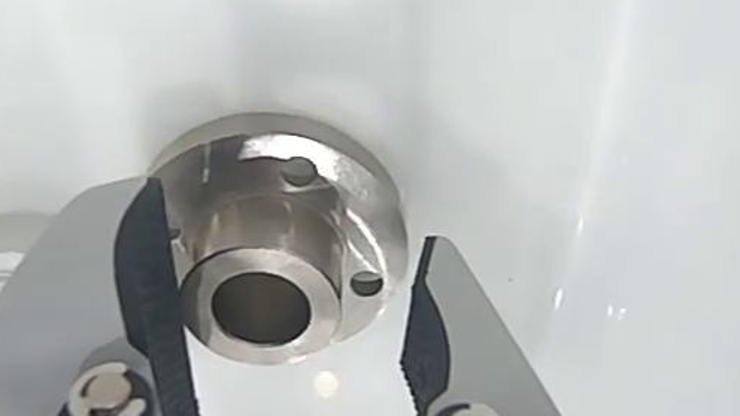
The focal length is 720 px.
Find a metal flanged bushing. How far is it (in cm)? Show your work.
Pixel: (288, 218)
Edges: (260, 115), (313, 352)
Apparent span = sqrt((313 - 260)^2 + (352 - 115)^2) = 243 px
Real span: about 4.6 cm
Depth = focal length * real span / apparent span = 720 * 4.6 / 243 = 13.6 cm
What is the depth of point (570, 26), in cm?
12.0
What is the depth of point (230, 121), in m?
0.13
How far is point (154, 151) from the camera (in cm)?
14.0
